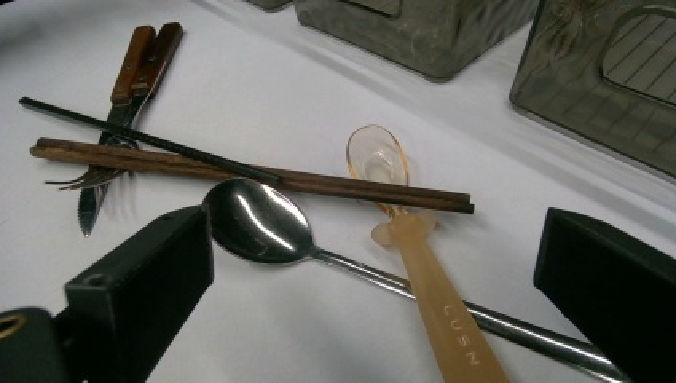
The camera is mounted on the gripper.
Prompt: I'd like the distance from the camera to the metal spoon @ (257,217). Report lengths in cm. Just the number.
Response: 14.7

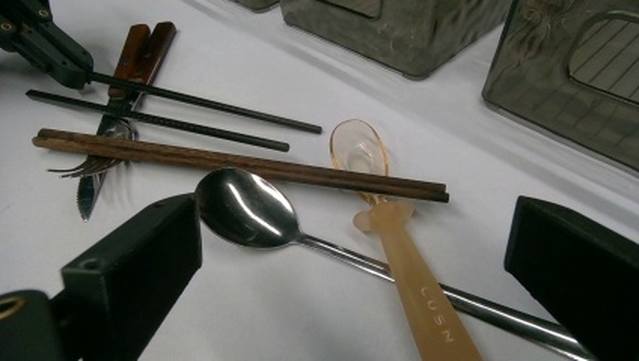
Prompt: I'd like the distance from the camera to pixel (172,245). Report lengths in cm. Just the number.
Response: 7.1

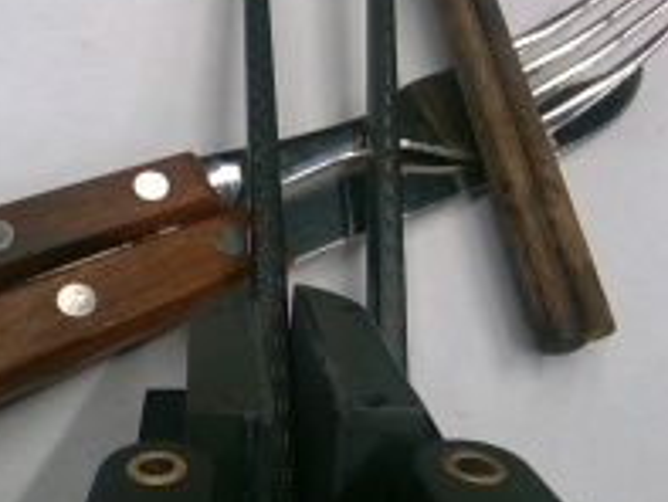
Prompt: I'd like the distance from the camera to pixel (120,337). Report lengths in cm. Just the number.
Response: 10.8

